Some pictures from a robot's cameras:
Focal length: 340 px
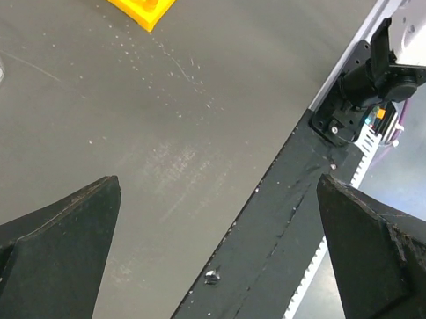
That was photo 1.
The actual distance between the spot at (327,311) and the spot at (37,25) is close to 20 inches.
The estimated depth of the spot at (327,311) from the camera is 18 inches.
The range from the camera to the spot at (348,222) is 4 inches.
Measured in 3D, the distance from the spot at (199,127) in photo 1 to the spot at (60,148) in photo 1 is 6 inches.
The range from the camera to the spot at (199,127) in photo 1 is 17 inches.
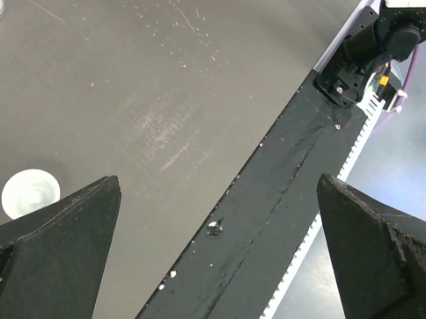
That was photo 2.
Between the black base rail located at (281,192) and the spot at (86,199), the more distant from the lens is the black base rail located at (281,192).
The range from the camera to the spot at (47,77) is 14 inches.
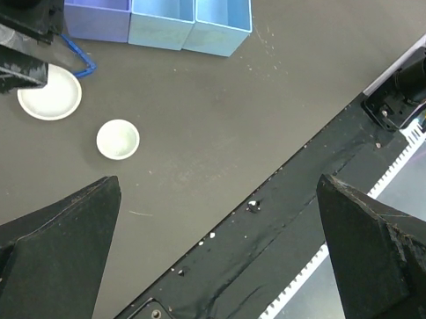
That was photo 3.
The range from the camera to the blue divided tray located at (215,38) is 17 inches.
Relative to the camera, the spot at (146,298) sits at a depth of 15 inches.
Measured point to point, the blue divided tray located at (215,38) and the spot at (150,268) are 11 inches apart.
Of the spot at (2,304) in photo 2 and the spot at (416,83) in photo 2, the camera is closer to the spot at (2,304) in photo 2.
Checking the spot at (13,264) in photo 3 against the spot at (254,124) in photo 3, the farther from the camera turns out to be the spot at (254,124) in photo 3.
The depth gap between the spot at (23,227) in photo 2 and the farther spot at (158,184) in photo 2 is 11 inches.
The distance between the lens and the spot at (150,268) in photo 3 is 16 inches.
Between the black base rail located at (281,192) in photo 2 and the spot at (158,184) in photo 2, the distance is 6 inches.
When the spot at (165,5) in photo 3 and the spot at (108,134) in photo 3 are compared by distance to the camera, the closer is the spot at (108,134) in photo 3.
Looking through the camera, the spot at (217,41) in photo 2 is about 17 inches away.
